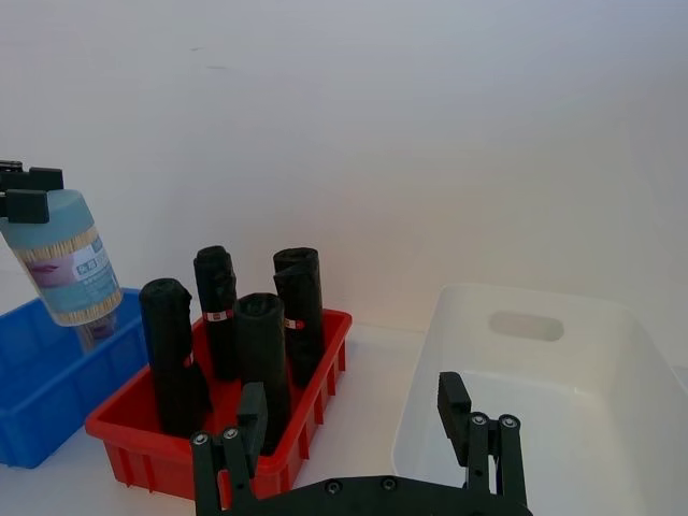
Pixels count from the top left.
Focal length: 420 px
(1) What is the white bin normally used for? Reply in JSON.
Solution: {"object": "white bin", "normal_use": "storing or carrying items"}
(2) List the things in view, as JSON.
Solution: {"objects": ["blue bin", "red bin", "black rolls", "white bin", "container of wooden sticks", "black grippers"]}
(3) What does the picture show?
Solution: A black gripper faces a red bin of black rolls and an empty white bin, while another gripper at the left holds a container of wooden sticks above a blue bin.
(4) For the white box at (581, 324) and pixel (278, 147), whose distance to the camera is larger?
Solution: Pixel (278, 147) is farther.
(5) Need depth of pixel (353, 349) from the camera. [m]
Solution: Somewhere near 0.567 metres.
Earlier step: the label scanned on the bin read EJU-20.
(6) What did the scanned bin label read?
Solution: EJU-20
